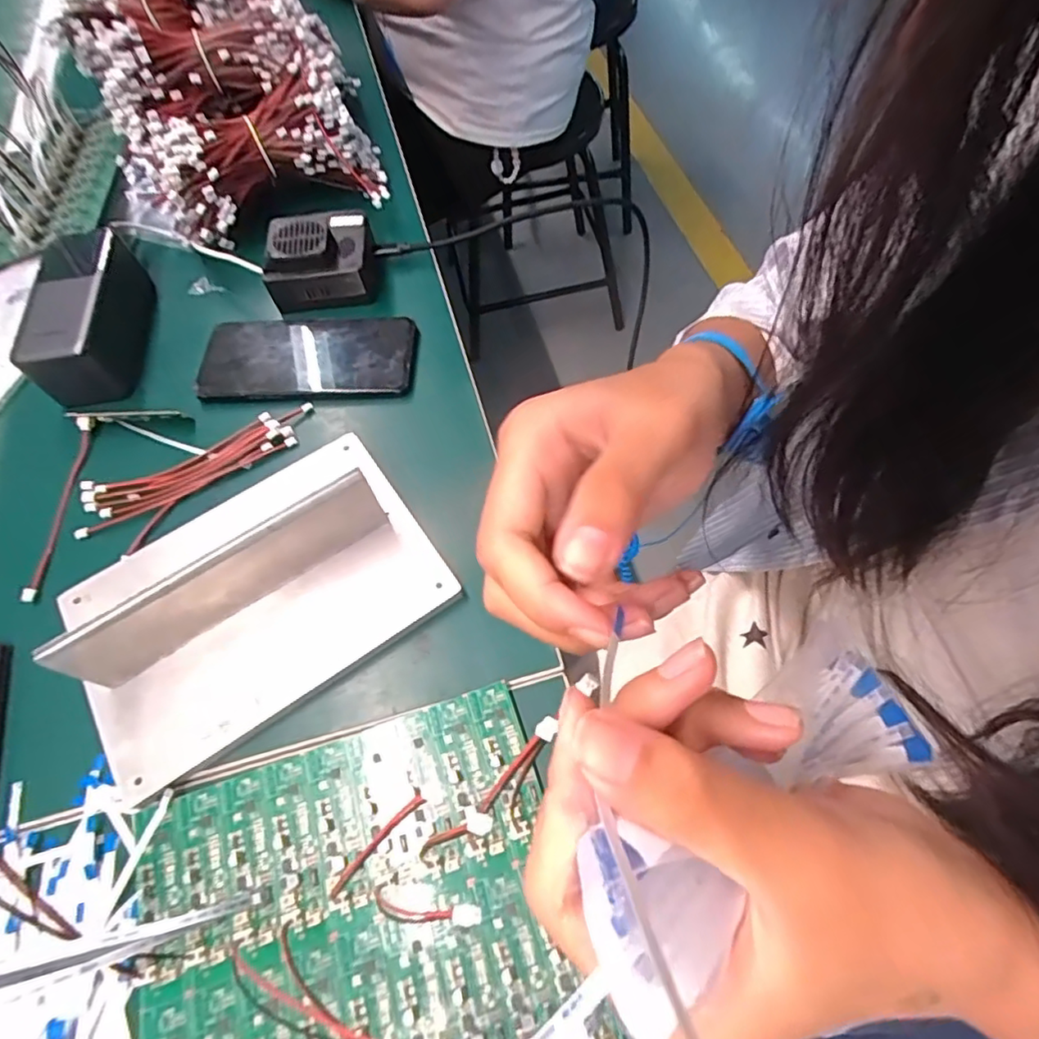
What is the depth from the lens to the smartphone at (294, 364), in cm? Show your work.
Opposite edges: (200, 362), (415, 357)
Actual size across the view: about 16.0 cm
Size in pixels = sqrt((415 - 200)^2 + (362 - 357)^2) = 215 px
Focal length: about 600 px
Distance from the camera = focal length * actual size / size in pixels = 600 * 16.0 / 215 = 44.7 cm
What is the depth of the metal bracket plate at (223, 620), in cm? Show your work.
Opposite edges: (88, 706), (405, 504)
Actual size across the view: about 20.8 cm
Size in pixels = sqrt((405 - 88)^2 + (706 - 504)^2) = 376 px
Distance from the camera = focal length * actual size / size in pixels = 600 * 20.8 / 376 = 33.2 cm
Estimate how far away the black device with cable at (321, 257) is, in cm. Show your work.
Opposite edges: (263, 268), (380, 268)
Actual size across the view: about 8.9 cm
Size in pixels = 380 - 263 = 117 px
Distance from the camera = focal length * actual size / size in pixels = 600 * 8.9 / 117 = 45.6 cm
